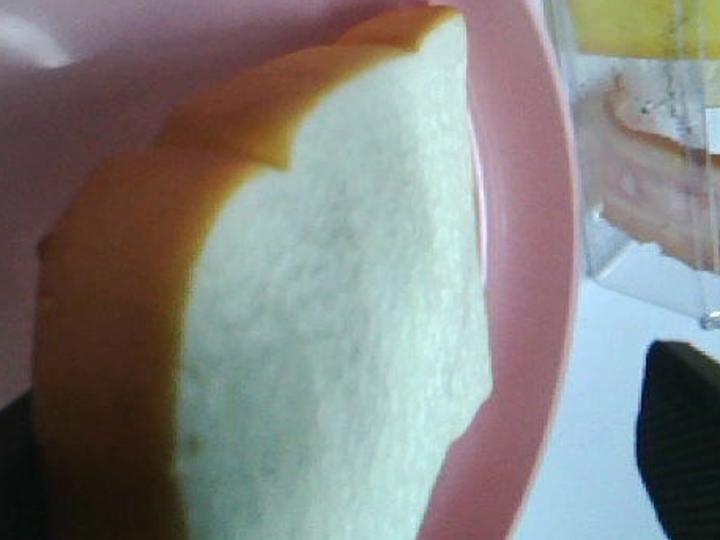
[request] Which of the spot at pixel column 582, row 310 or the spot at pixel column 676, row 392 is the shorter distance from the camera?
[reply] the spot at pixel column 676, row 392
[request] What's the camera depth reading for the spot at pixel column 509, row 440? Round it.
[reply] 23 centimetres
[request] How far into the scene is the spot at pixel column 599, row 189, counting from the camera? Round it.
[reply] 28 centimetres
